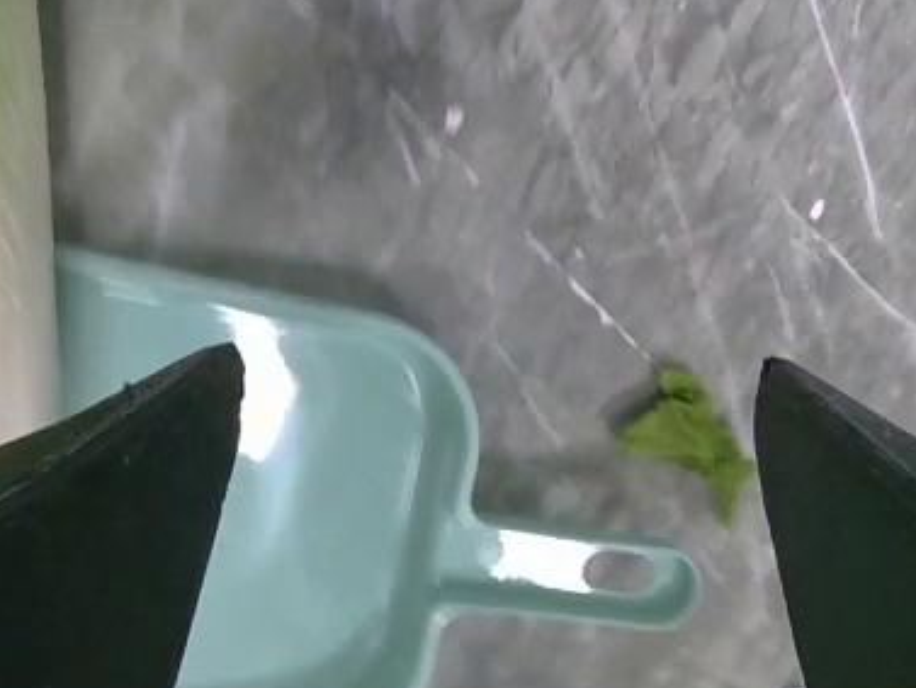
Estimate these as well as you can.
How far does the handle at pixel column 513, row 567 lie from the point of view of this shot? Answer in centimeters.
Close to 29 centimeters.
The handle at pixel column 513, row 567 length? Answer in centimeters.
8 centimeters, roughly.
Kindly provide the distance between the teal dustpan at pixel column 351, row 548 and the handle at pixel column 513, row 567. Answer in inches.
Around 2 inches, point to point.
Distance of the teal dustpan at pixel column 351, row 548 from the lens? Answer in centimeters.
Looks like 30 centimeters.
